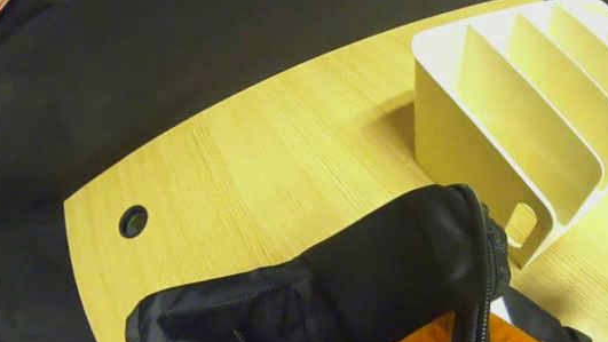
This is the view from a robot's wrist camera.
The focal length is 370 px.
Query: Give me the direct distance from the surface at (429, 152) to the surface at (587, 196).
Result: 20 cm
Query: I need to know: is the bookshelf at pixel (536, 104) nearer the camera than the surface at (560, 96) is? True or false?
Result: true
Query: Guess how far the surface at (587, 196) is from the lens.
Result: 29 cm
